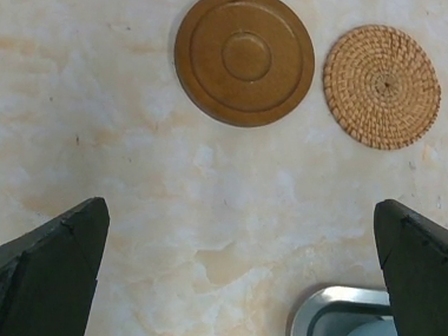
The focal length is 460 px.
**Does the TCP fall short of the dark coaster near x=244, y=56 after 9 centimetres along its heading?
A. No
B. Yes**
B

